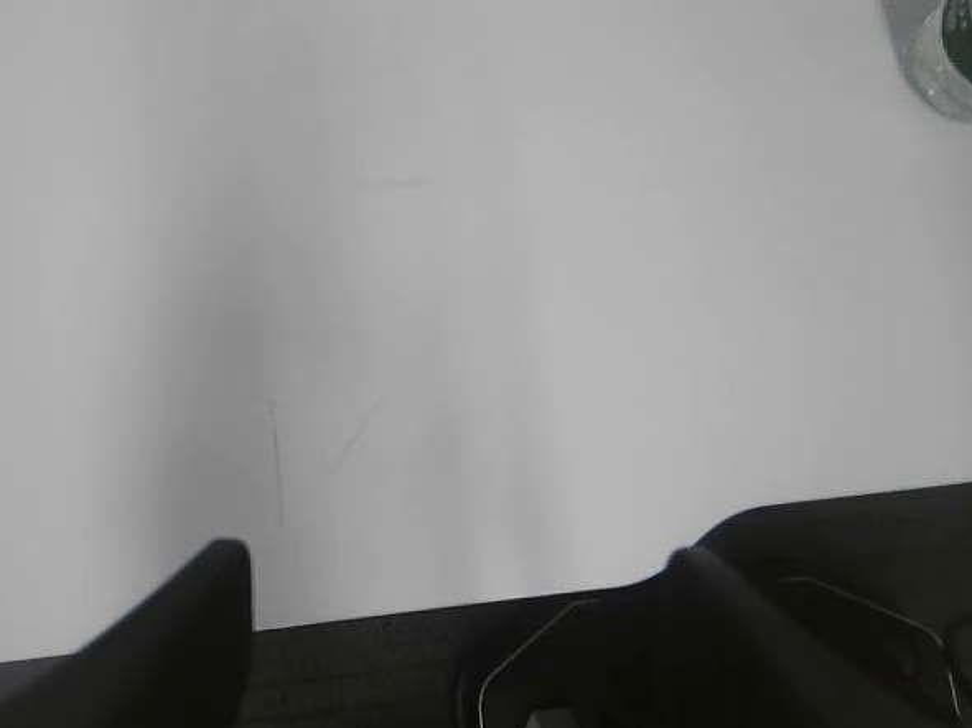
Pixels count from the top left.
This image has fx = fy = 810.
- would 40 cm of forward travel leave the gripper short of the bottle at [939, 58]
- No
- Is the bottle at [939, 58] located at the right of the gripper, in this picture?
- Yes
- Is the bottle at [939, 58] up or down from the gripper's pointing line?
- Up
